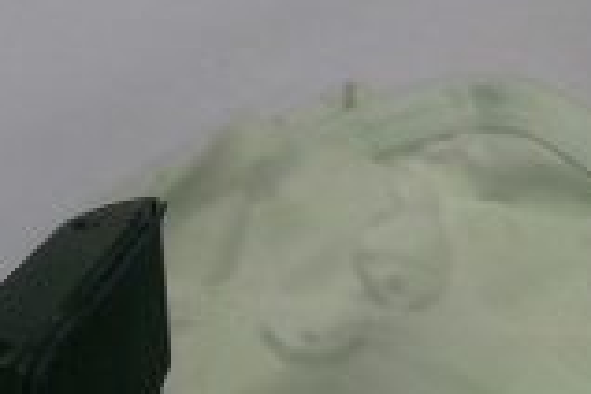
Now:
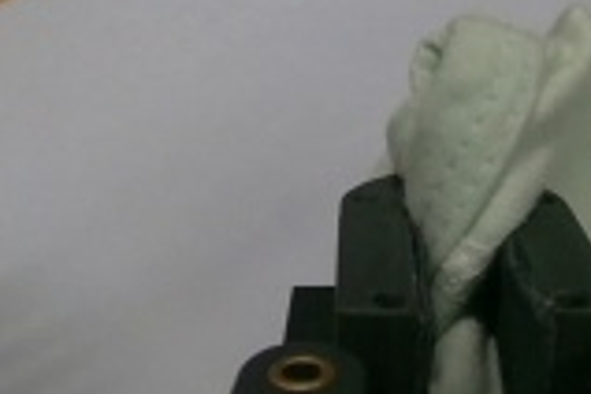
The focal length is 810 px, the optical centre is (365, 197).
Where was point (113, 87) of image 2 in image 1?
out of view
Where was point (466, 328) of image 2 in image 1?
moved
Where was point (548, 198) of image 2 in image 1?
moved
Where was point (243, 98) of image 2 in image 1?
out of view
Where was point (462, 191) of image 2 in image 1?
moved
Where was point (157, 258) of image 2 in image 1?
out of view
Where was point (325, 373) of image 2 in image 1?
on the gripper
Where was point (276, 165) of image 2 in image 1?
out of view
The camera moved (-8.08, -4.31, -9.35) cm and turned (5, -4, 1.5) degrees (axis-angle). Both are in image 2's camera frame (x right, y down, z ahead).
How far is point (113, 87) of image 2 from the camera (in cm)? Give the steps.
Match in image 1: out of view, so can't triangulate
Estimated depth ≈ 35.5 cm
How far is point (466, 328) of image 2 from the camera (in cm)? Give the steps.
Match in image 1: it moved, so can't triangulate
Estimated depth ≈ 9.3 cm
